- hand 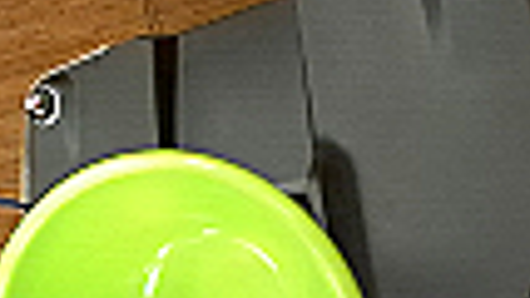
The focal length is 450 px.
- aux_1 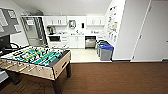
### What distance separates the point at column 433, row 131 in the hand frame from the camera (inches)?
15.4 inches

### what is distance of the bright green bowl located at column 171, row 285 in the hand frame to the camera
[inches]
6.2 inches

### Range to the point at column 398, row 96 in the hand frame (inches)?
16.2 inches

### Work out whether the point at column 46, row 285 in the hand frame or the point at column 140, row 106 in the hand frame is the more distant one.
The point at column 140, row 106 in the hand frame

